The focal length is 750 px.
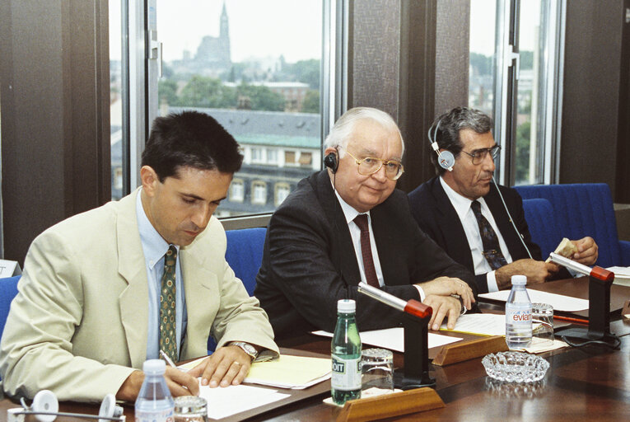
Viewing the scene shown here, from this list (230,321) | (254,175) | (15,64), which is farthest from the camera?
(254,175)

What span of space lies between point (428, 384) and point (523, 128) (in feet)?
13.3

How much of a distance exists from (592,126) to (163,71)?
350 cm

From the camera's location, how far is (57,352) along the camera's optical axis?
1591 millimetres

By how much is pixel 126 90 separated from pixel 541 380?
211 centimetres

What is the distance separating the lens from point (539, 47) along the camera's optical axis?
17.9 feet

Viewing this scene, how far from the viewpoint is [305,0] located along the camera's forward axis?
3.89 m

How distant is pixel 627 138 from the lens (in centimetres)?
550

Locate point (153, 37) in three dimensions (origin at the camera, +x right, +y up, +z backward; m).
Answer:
(-0.68, 0.73, -3.17)

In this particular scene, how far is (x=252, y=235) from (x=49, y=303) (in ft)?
3.90

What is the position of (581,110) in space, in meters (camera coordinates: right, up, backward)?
(1.95, 0.74, -5.50)

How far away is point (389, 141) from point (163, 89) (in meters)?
1.19

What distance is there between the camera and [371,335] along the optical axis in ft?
6.88

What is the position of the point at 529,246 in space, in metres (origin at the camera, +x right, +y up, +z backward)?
(0.99, -0.16, -3.47)

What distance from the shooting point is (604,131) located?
5.43 metres

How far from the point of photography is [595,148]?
550 centimetres

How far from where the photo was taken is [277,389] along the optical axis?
64.1 inches

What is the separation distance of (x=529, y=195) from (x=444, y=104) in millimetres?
715

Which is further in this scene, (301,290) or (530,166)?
(530,166)

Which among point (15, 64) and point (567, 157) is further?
point (567, 157)

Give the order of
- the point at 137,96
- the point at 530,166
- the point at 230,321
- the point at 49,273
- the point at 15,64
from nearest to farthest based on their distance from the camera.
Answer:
the point at 49,273, the point at 230,321, the point at 15,64, the point at 137,96, the point at 530,166

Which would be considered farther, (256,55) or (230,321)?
(256,55)

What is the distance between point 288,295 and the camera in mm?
2354
